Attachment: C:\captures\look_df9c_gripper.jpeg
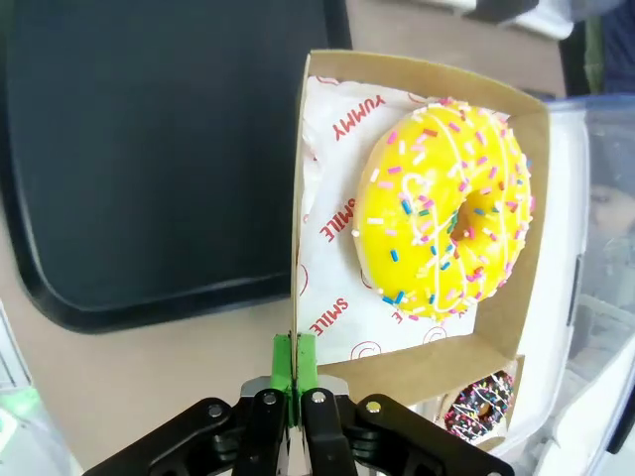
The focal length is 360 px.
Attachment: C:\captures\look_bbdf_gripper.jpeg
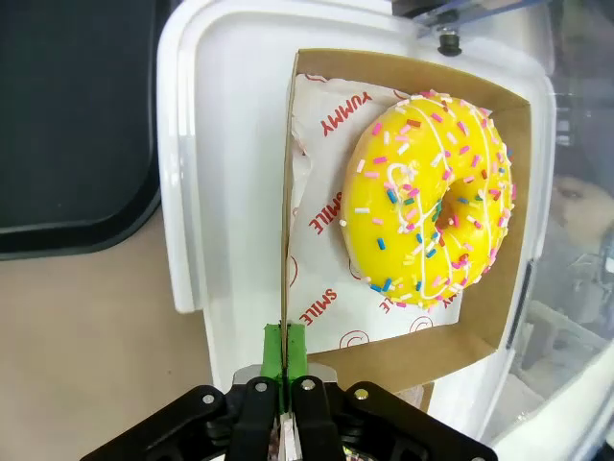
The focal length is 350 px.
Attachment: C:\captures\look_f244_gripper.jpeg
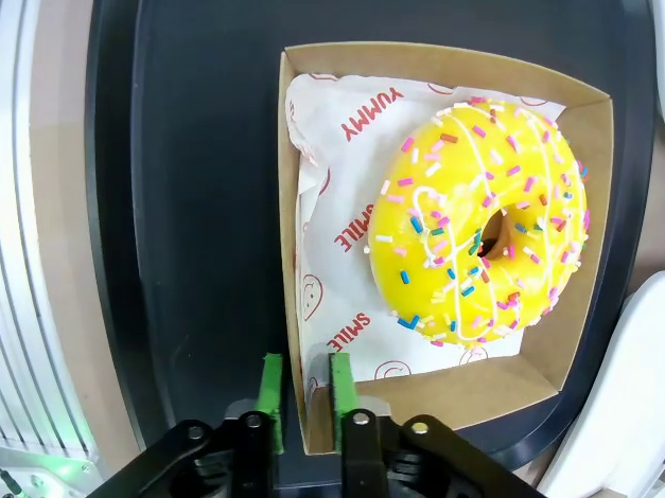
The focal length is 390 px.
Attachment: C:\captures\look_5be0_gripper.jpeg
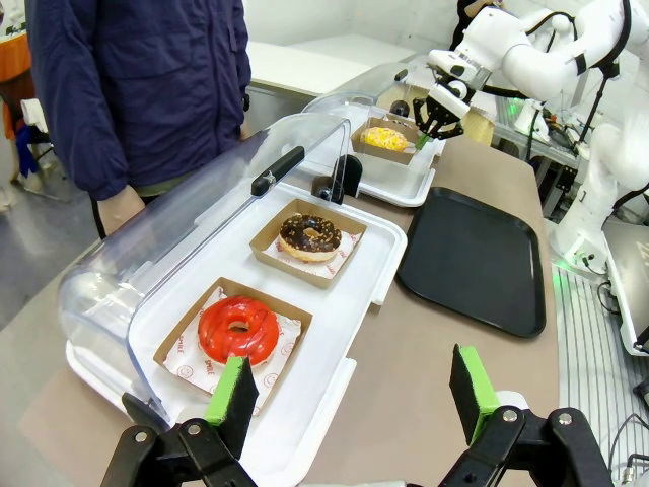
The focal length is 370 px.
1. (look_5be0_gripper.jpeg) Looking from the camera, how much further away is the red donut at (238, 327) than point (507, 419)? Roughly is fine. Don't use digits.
three hundred twenty millimetres
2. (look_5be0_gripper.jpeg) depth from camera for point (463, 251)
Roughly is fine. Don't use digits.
six hundred twenty-seven millimetres
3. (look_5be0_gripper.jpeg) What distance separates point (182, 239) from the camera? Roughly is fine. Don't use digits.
two hundred seventy-six millimetres
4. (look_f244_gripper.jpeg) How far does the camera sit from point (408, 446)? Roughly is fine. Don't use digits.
eighty-seven millimetres
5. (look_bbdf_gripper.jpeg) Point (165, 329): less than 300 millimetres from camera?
yes
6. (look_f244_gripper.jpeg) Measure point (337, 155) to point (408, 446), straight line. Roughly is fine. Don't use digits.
ninety-two millimetres
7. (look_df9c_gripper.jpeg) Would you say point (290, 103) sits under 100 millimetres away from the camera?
no
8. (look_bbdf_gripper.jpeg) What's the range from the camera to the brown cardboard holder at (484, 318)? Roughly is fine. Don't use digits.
two hundred nineteen millimetres
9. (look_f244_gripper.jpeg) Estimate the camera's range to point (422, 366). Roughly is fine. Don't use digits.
one hundred sixty millimetres
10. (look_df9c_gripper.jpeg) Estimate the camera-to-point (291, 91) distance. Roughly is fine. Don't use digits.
two hundred eight millimetres
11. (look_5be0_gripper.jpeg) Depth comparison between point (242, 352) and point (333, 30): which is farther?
point (333, 30)
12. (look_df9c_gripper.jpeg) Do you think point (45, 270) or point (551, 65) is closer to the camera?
point (45, 270)
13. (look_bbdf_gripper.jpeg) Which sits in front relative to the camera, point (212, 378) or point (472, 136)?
point (472, 136)
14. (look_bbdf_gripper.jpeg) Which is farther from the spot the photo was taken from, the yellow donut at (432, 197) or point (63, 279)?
point (63, 279)
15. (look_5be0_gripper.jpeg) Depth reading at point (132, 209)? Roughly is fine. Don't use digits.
five hundred thirty-three millimetres
